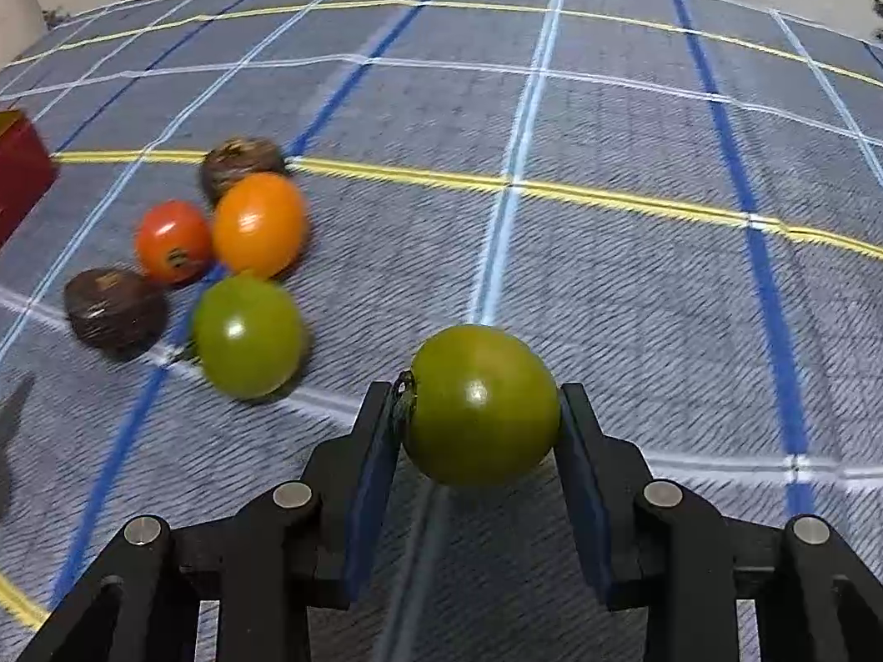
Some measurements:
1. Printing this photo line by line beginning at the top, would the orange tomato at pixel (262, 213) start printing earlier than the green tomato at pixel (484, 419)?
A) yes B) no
A) yes
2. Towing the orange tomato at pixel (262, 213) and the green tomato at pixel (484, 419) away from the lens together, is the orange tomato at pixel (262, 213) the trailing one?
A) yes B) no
B) no
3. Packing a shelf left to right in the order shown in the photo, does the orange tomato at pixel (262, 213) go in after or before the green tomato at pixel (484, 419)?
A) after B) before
B) before
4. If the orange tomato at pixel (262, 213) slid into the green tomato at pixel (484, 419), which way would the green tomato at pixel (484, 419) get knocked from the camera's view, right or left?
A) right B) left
A) right
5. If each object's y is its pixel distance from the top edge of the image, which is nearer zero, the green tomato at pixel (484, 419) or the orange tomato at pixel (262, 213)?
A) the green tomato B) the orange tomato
B) the orange tomato
